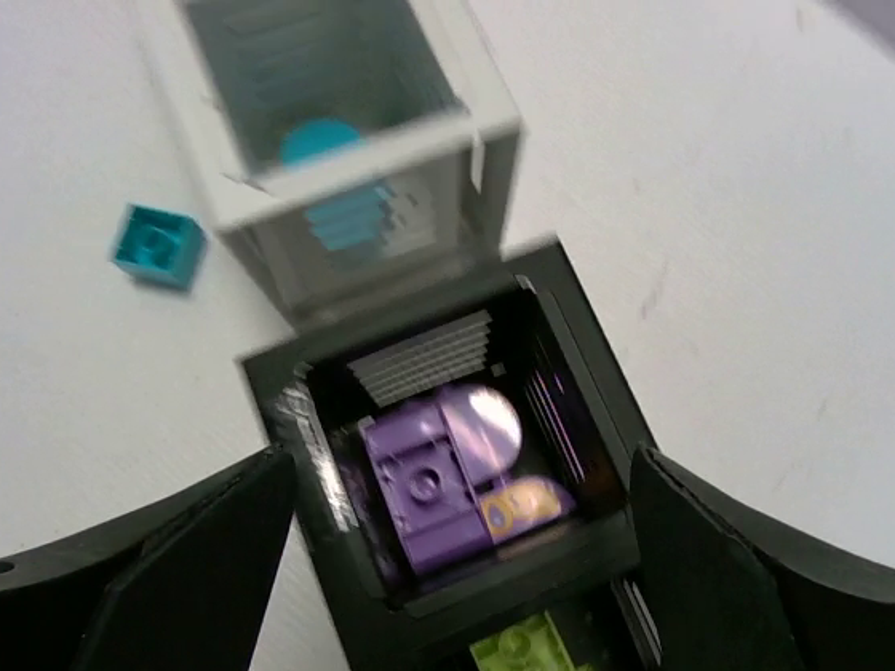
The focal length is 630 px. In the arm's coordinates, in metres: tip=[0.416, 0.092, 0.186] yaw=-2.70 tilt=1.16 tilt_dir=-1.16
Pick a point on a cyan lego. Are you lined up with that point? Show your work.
Cyan lego: at (159, 251)
Going straight down, the gripper lands at: (452, 502)
Offset right in the image ≈ -0.150 m
Offset up in the image ≈ 0.126 m
Image right, in the arm's axes = (cos(yaw), sin(yaw)) = (cos(-2.70), sin(-2.70)) = (-0.904, -0.427)
Image up, in the arm's axes = (-sin(yaw), cos(yaw)) = (0.427, -0.904)
Move = offset right · image right + offset up · image up = -0.150 · (-0.904, -0.427) + 0.126 · (0.427, -0.904) = (0.189, -0.050) m
New position = tip + move = (0.416, 0.092) + (0.189, -0.050) = (0.605, 0.042) m
Distance to move = √(0.189² + (-0.050)²) = 0.196 m
Lined up (within 0.02 m)? 0.196 ≥ 0.02, so no
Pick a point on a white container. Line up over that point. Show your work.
White container: at (248, 71)
Going straight down, the gripper lands at: (452, 502)
Offset right in the image ≈ -0.088 m
Offset up in the image ≈ 0.168 m
Image right, in the arm's axes = (cos(yaw), sin(yaw)) = (cos(-2.70), sin(-2.70)) = (-0.904, -0.427)
Image up, in the arm's axes = (-sin(yaw), cos(yaw)) = (0.427, -0.904)
Move = offset right · image right + offset up · image up = -0.088 · (-0.904, -0.427) + 0.168 · (0.427, -0.904) = (0.151, -0.114) m
New position = tip + move = (0.416, 0.092) + (0.151, -0.114) = (0.567, -0.022) m
Distance to move = √(0.151² + (-0.114)²) = 0.189 m
Lined up already (within 0.02 m)? 0.189 ≥ 0.02, so no
